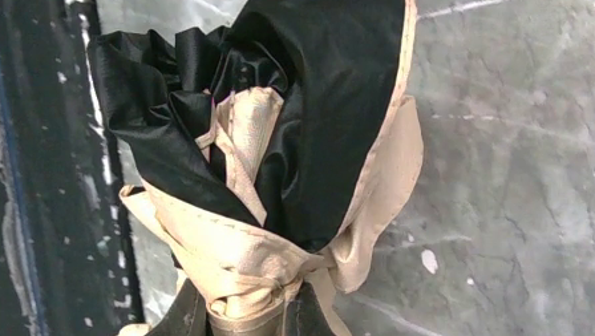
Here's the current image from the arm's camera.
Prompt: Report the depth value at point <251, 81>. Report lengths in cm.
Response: The depth is 11.4 cm.

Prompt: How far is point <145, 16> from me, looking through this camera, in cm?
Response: That's 25.0 cm.

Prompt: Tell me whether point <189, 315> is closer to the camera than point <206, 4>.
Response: yes

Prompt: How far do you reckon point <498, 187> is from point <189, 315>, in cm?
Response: My estimate is 12.4 cm.

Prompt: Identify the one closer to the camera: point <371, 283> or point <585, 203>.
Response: Point <585, 203>, by the look of it.

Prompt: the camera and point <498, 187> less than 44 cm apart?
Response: yes

